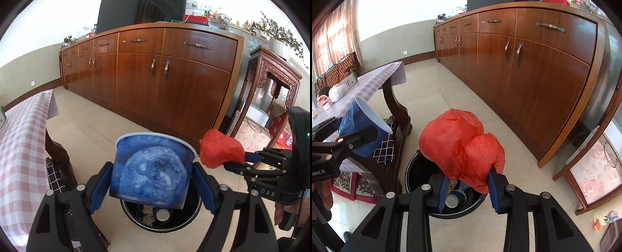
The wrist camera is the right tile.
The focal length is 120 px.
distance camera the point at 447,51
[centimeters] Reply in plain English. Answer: The distance from the camera to the point at 447,51 is 141.6 cm.
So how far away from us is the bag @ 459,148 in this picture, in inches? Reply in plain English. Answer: In camera coordinates, the bag @ 459,148 has a depth of 3.7 in.
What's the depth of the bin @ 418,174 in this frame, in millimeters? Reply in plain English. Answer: Relative to the camera, the bin @ 418,174 sits at a depth of 359 mm.
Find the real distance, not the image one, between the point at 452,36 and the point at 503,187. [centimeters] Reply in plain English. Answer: The real-world distance between the point at 452,36 and the point at 503,187 is approximately 149.0 cm.
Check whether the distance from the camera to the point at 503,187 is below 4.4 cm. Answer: No.
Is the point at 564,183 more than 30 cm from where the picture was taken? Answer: Yes.
